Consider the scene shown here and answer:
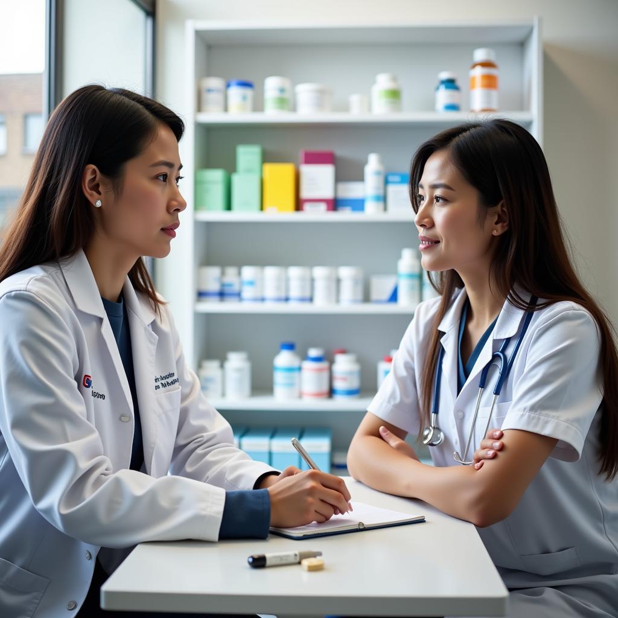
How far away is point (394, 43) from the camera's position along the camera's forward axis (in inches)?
106

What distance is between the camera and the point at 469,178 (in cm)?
142

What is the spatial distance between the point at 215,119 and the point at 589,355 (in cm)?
178

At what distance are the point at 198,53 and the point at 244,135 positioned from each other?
35 cm

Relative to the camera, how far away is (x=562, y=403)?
1166 mm

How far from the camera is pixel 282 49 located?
273 cm

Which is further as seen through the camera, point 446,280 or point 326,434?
point 326,434

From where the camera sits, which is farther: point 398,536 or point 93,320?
point 93,320

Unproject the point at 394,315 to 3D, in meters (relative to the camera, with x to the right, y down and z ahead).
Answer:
(0.35, 0.03, 2.76)

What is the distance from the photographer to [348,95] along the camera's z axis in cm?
272

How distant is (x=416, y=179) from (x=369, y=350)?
125 cm

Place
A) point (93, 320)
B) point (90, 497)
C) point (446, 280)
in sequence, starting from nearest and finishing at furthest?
point (90, 497)
point (93, 320)
point (446, 280)

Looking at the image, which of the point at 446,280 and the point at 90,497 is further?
the point at 446,280

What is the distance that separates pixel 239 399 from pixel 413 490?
4.83ft

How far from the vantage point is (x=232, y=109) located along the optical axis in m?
2.59

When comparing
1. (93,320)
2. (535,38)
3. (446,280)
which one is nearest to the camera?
(93,320)

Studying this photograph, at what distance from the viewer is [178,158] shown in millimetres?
1406

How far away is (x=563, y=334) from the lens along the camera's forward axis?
122 cm

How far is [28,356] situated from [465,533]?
724mm

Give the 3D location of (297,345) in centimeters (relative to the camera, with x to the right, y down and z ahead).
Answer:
(-5, 15, 280)

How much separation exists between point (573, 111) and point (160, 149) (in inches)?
74.8

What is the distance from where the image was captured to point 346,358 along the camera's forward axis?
2.59 m

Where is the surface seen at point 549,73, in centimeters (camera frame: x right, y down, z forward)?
(94, -92, 264)
